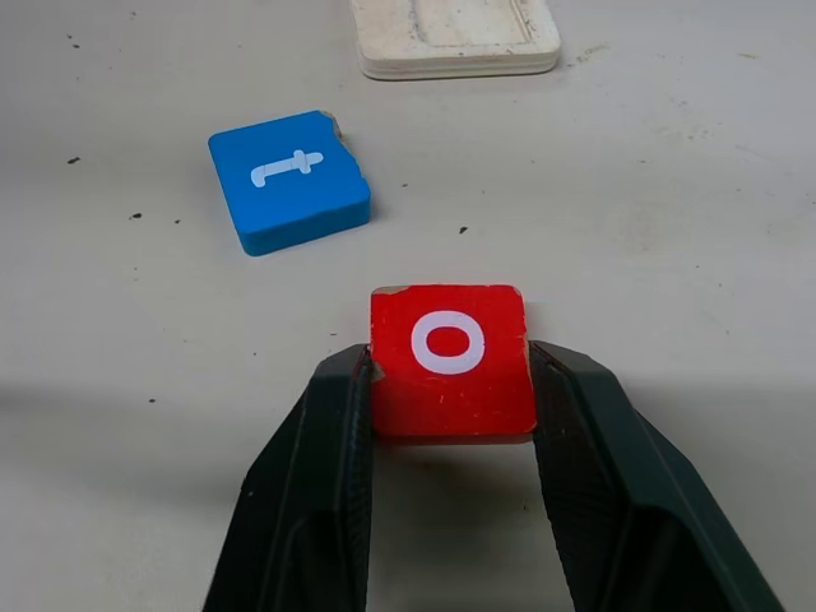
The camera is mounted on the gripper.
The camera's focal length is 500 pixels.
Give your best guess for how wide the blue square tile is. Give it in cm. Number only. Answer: 3.1
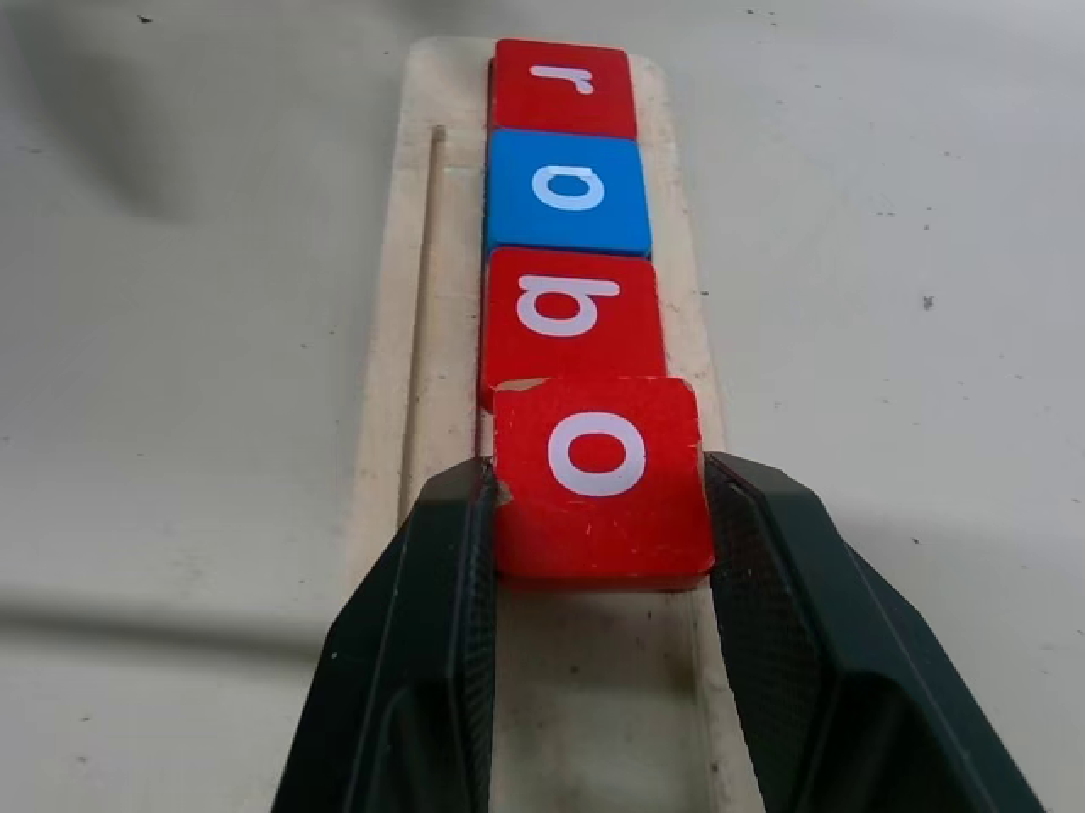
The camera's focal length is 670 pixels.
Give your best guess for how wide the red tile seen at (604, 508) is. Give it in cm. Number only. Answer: 2.8
